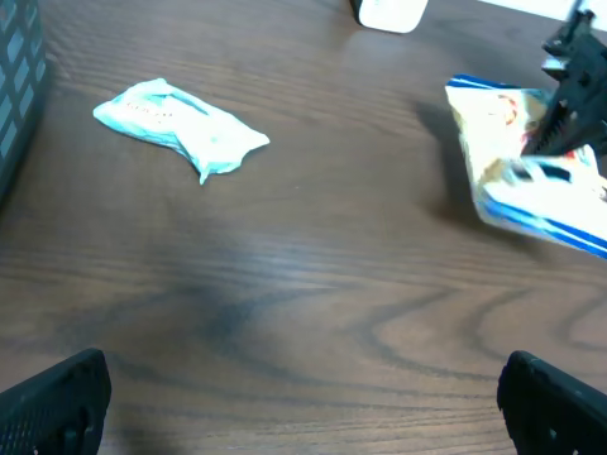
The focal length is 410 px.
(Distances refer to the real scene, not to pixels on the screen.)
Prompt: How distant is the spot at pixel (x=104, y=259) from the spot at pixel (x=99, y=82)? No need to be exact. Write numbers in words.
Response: Seven inches.

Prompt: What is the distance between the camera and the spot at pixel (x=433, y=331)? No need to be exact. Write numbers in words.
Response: Thirteen inches.

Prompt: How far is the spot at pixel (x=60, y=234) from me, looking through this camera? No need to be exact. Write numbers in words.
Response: Eleven inches.

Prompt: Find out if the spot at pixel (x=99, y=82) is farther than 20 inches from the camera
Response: No.

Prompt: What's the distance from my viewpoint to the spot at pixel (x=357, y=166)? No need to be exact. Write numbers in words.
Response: Sixteen inches.

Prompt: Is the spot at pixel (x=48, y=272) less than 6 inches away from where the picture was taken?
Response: No.

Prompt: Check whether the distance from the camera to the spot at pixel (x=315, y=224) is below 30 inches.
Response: Yes.

